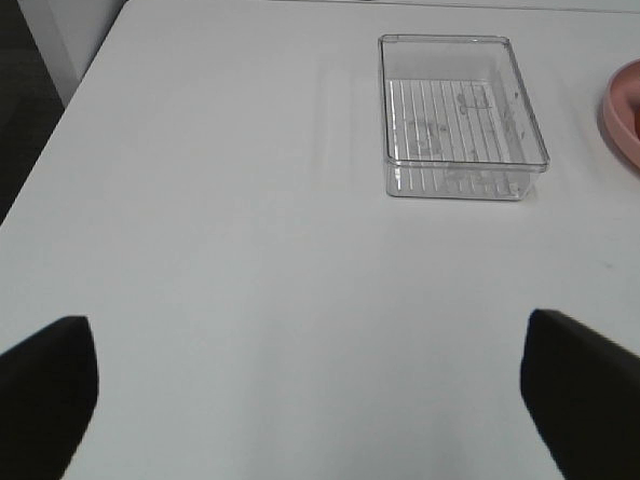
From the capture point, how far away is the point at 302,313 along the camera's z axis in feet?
1.32

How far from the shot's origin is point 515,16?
0.66 m

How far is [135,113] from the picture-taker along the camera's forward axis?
53.4 centimetres

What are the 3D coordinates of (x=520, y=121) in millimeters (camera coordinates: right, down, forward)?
(184, -109, 490)

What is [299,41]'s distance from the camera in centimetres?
62.0

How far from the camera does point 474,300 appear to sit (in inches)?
16.26

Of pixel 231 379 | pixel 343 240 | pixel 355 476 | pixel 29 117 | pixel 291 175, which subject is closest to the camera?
pixel 355 476

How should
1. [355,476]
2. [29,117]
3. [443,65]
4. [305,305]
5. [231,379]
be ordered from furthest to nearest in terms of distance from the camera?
[29,117] → [443,65] → [305,305] → [231,379] → [355,476]

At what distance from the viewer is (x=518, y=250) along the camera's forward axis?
44.4 cm

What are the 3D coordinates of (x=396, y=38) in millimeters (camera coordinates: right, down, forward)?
(80, -211, 549)

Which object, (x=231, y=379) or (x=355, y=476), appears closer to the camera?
(x=355, y=476)

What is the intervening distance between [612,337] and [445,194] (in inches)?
6.60

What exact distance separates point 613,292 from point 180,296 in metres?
0.33

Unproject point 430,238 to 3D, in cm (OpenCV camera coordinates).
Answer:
(9.2, -0.1, 44.8)

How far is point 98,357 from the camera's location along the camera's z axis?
1.232 ft

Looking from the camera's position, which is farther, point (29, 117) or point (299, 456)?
point (29, 117)

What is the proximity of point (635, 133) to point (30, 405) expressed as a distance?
1.888 feet

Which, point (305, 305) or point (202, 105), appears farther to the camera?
point (202, 105)

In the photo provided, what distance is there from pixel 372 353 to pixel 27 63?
192.3 cm

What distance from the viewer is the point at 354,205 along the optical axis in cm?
46.9

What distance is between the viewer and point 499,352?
1.273ft

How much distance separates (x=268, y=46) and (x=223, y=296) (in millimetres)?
337

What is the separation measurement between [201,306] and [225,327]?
2.6 cm
